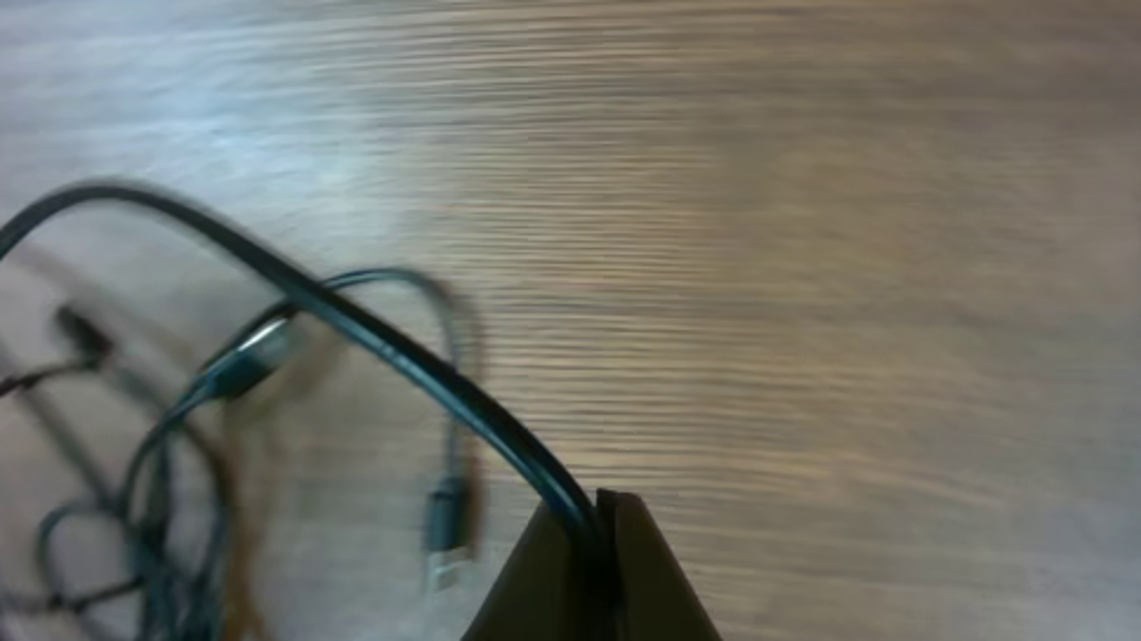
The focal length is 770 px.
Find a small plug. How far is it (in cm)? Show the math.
Pixel: (449, 503)
Edge pixels: (447, 477), (447, 583)
Apparent size = 583 - 477 = 106 px
True size: about 3.4 cm
Distance = focal length * true size / apparent size = 770 * 3.4 / 106 = 24.7 cm
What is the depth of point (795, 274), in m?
0.21
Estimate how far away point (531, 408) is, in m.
0.23
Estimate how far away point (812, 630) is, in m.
0.22
